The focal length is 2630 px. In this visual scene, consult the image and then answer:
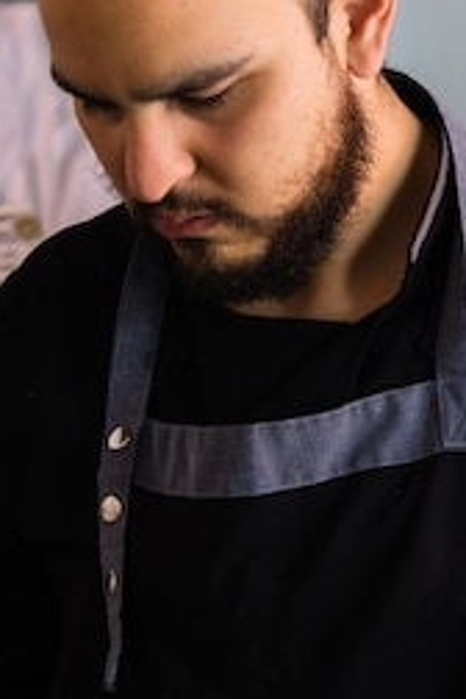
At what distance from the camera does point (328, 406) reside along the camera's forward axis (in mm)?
1512

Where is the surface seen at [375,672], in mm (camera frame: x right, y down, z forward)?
(78, 177, 1443)

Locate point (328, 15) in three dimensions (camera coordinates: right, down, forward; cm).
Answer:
(5, -18, 145)

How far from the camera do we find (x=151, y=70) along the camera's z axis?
4.54 ft

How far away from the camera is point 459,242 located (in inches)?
58.6

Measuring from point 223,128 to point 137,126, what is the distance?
47 mm

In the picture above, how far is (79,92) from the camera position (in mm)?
1419

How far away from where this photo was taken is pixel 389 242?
154cm

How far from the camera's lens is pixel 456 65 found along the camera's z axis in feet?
14.5

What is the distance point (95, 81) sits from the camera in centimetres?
140

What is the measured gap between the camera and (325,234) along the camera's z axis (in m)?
1.50

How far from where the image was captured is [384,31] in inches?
58.5

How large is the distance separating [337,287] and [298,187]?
10 centimetres

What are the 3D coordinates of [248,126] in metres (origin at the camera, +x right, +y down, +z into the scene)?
(0.01, -0.12, 1.41)

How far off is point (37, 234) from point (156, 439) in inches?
82.6

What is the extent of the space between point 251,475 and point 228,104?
23 centimetres
